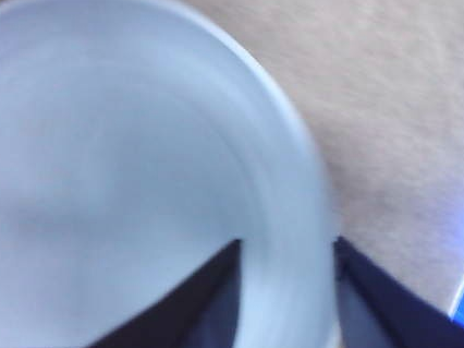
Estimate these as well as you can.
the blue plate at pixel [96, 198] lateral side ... left
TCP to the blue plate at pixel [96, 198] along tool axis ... 8.4cm
